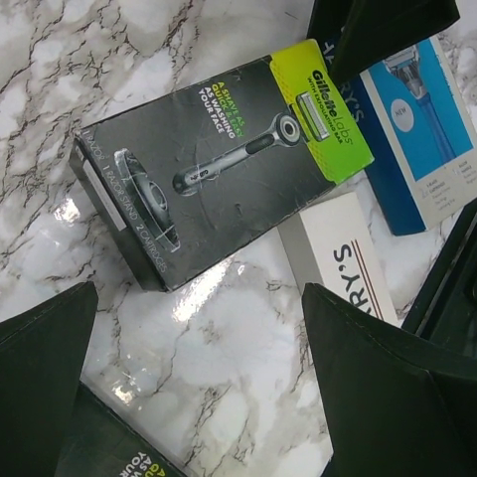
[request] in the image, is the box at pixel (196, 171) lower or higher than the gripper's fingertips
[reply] Higher.
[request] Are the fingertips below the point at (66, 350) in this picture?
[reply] No.
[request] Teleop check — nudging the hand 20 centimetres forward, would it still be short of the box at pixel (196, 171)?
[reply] No.
